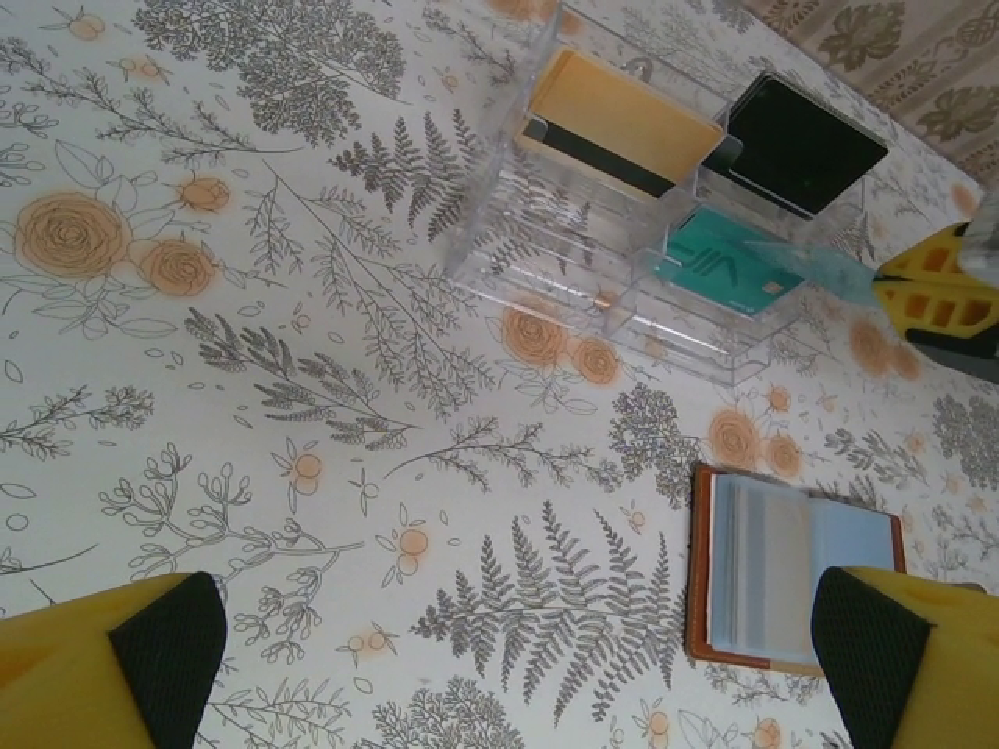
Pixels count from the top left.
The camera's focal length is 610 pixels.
what's the side-to-side gap from the fingers to the teal credit card
12.0 centimeters to the right.
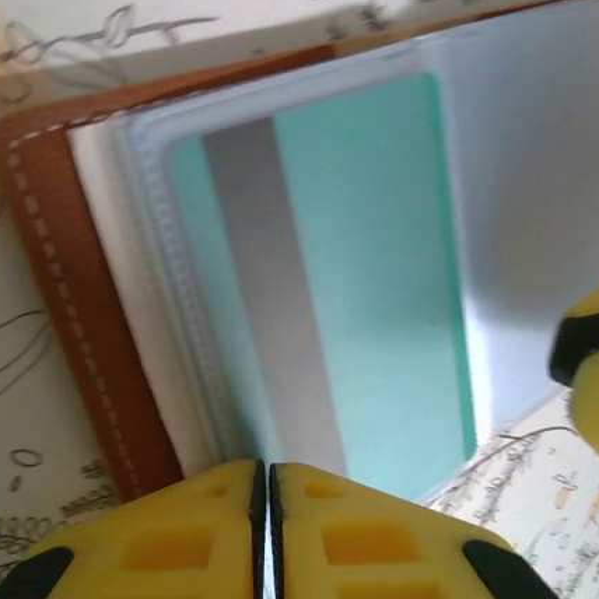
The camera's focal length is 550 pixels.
what's the side-to-side gap from the fingers to the teal credit card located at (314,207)
0.7 centimeters to the right.
